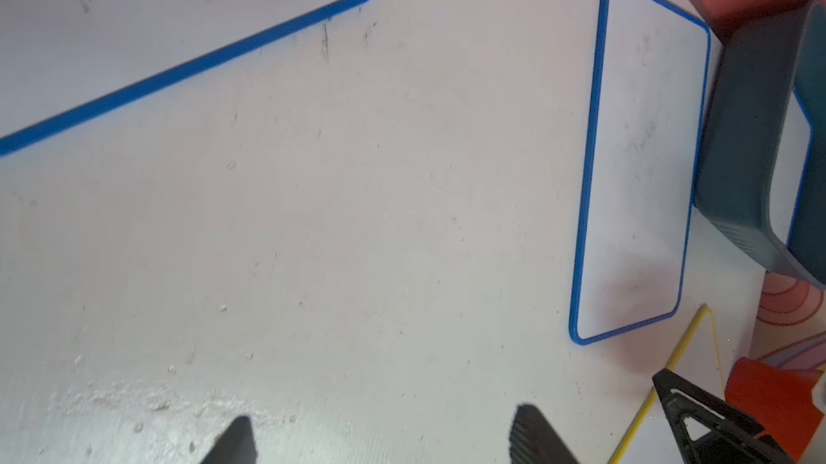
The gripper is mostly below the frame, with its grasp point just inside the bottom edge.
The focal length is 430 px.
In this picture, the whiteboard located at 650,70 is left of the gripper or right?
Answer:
Hmm, right.
